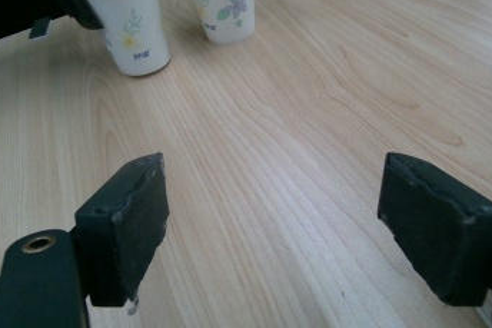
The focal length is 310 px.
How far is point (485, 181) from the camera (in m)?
0.193
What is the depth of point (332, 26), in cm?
31.5
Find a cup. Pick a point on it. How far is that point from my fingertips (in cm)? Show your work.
Where the fingertips would meet: pixel (272, 179), depth ≈ 11.2 cm
Cup: pixel (225, 0), depth ≈ 28.1 cm
Forward = object depth - fingertip depth = 28.1 - 11.2 = 16.9 cm
Right of the fingertips ≈ -2.9 cm
Down from the fingertips ≈ -15.0 cm
Straight-line distance = √(forward² + right² + down²) = √(16.9² + (-2.9)² + (-15.0)²) = 22.8 cm
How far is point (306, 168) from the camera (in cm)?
21.7
